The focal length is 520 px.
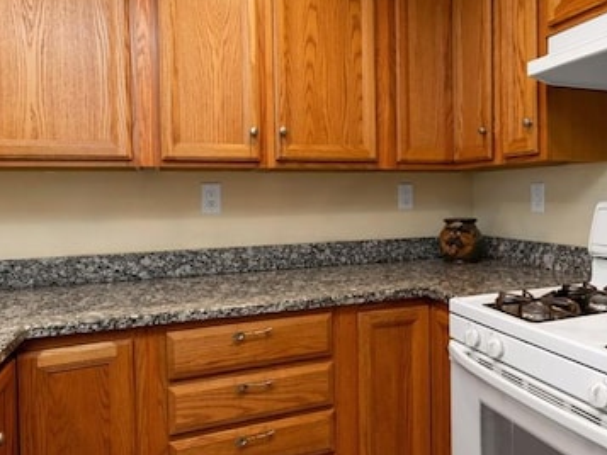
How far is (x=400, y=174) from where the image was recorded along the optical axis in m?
2.39

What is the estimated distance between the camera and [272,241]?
7.37 feet

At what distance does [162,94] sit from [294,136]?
1.55 feet

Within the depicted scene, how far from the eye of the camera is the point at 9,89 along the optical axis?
1.68 meters

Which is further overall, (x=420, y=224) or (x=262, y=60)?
(x=420, y=224)

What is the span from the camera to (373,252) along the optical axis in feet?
7.67

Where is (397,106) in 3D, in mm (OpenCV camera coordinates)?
(380, -492, 2041)

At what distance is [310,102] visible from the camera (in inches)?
76.3

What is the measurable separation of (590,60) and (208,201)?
1.49 meters

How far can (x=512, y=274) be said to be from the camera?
188 cm

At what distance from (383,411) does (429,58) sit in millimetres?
1378

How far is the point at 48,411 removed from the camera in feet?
4.85

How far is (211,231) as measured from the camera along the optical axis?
2184mm

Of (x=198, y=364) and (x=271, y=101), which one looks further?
(x=271, y=101)

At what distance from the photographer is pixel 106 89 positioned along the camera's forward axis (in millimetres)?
1758

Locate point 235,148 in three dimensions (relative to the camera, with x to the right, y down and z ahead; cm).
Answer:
(-23, -28, 188)

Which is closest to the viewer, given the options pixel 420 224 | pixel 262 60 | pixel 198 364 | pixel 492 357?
pixel 492 357

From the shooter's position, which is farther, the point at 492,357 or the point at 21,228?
the point at 21,228

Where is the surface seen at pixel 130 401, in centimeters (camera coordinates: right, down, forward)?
(-47, 48, 154)

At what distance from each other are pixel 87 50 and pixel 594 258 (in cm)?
177

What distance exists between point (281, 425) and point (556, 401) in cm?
88

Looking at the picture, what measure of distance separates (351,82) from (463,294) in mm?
929

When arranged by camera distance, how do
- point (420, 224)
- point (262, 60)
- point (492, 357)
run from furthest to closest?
point (420, 224), point (262, 60), point (492, 357)
